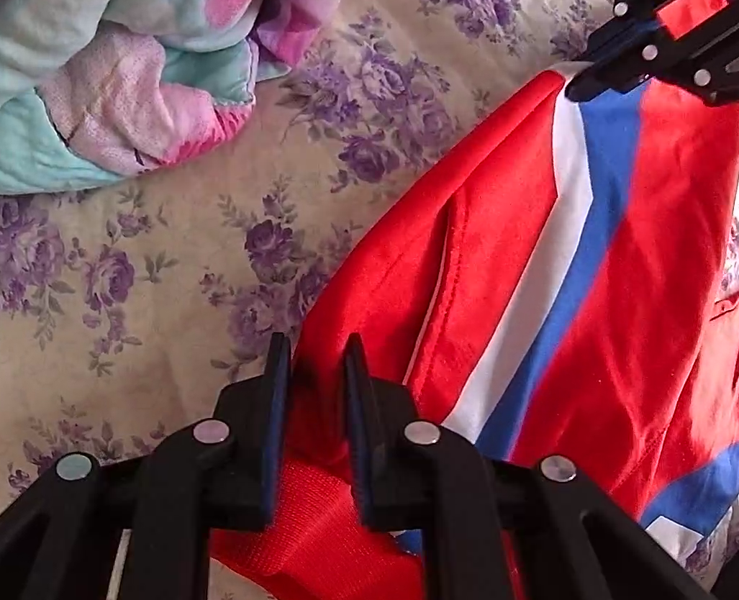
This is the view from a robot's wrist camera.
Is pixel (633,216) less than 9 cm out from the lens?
no
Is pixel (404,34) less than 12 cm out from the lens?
no
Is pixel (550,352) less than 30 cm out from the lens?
yes
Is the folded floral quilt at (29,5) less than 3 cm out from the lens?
no
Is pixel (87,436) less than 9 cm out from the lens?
no
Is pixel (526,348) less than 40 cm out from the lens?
yes
